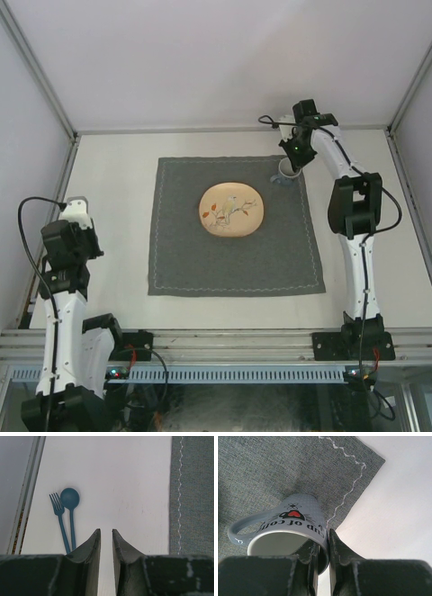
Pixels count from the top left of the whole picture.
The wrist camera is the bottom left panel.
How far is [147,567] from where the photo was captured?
32mm

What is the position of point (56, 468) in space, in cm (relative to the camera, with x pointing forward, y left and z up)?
(30.5, 12.0, 11.3)

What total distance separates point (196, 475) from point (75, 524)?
11.33 inches

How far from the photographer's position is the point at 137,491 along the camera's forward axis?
285mm

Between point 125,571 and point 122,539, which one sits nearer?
point 125,571

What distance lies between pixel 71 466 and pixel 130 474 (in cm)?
14.0

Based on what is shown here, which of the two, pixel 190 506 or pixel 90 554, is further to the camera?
pixel 190 506

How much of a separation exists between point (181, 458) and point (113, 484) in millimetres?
167

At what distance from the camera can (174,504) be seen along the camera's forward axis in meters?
0.275

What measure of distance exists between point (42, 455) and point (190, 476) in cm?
34.7

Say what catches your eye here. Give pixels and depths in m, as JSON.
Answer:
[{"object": "dinner table", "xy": [126, 486], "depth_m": 0.288}]

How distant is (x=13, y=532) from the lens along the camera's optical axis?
336 mm

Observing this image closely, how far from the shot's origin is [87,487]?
29.3 cm

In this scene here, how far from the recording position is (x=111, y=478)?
0.963 ft

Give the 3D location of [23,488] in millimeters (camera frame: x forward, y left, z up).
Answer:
(352, 231, 75)

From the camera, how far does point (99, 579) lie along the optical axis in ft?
0.859

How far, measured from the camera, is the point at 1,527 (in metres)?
0.303

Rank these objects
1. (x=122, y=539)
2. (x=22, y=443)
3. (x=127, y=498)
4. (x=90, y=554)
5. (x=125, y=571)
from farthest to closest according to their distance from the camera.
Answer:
(x=22, y=443), (x=127, y=498), (x=122, y=539), (x=90, y=554), (x=125, y=571)
